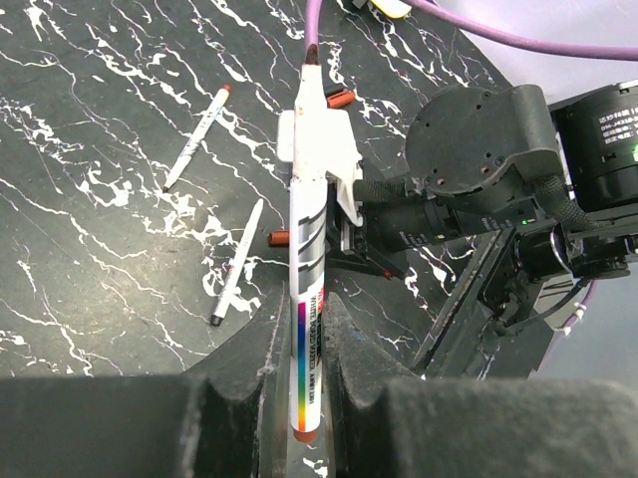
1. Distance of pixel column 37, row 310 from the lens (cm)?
Approximately 32.0 cm
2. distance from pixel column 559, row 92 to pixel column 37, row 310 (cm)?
Approximately 73.6 cm
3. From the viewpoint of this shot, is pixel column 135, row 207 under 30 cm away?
No
